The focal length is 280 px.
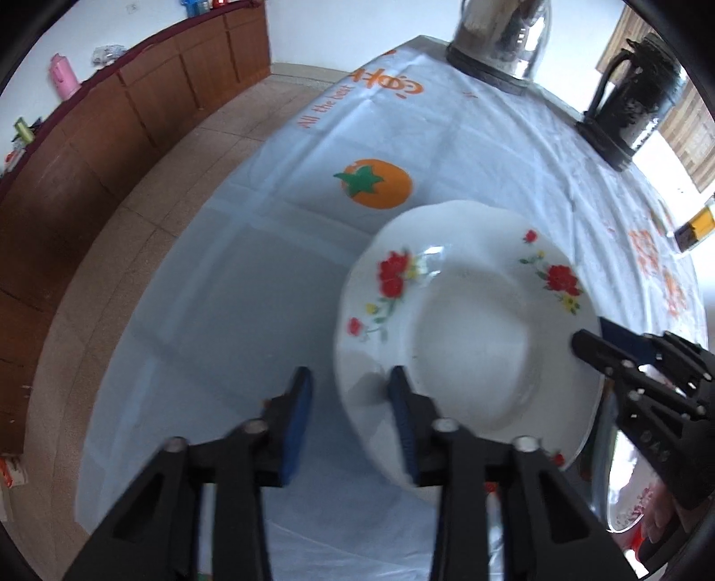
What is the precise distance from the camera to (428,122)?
22.2cm

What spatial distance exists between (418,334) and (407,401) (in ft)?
0.205

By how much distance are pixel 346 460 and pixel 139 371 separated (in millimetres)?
138

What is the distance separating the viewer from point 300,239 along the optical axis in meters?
0.167

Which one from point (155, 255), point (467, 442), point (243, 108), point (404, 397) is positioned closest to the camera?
point (467, 442)

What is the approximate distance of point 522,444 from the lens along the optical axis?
0.065 m

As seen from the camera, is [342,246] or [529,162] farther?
[529,162]

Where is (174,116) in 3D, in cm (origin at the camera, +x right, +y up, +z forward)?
(-108.2, 116.9, 112.5)

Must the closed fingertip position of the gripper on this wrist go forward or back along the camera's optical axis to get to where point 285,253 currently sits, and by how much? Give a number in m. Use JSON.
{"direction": "forward", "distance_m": 0.033}

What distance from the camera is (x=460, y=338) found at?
150 millimetres

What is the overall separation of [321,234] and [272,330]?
68mm

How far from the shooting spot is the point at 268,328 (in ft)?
0.487

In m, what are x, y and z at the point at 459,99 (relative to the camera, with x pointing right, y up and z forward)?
(0.138, 0.258, 0.250)

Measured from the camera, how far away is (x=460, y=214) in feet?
0.489

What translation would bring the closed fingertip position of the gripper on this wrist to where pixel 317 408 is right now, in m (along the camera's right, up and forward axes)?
(-0.017, -0.020, 0.006)

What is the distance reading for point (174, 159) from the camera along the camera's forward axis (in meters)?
1.223

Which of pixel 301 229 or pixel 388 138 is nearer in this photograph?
pixel 301 229

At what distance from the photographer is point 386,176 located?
190mm

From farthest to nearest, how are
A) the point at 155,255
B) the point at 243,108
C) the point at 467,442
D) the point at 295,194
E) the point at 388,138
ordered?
1. the point at 243,108
2. the point at 155,255
3. the point at 388,138
4. the point at 295,194
5. the point at 467,442

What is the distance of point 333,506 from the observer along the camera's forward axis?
0.119 m

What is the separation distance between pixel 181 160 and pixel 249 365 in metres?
1.679

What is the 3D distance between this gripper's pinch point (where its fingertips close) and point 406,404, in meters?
0.045

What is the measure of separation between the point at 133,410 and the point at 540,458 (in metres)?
0.207

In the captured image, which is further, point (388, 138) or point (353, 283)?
point (388, 138)

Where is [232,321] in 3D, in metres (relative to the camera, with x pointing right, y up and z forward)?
(-0.068, -0.009, 0.148)

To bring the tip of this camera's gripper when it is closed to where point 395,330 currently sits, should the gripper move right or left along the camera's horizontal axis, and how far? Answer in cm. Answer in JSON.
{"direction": "right", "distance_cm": 2.4}

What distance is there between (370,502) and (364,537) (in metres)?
0.025
